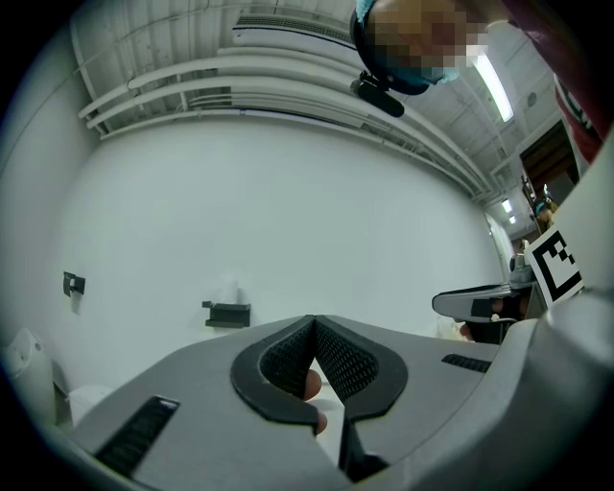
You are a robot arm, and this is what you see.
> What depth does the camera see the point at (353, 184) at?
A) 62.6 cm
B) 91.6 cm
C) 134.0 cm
B
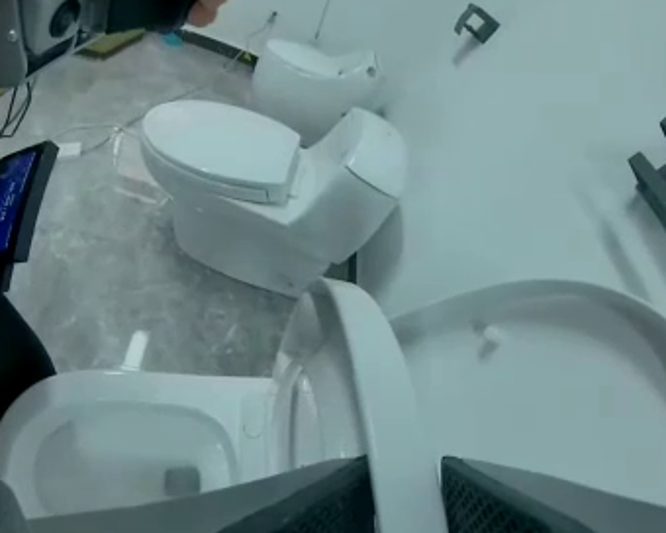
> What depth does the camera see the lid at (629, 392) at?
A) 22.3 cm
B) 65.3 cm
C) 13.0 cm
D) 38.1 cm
C
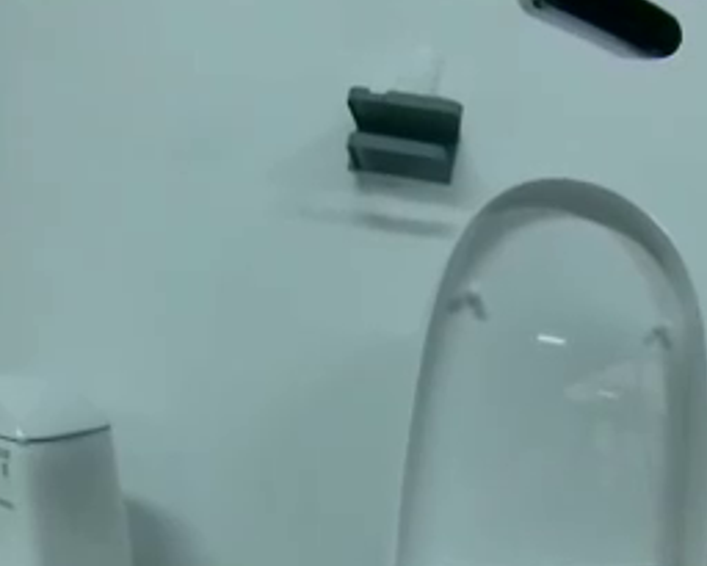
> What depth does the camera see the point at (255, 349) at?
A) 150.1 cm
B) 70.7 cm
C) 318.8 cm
B
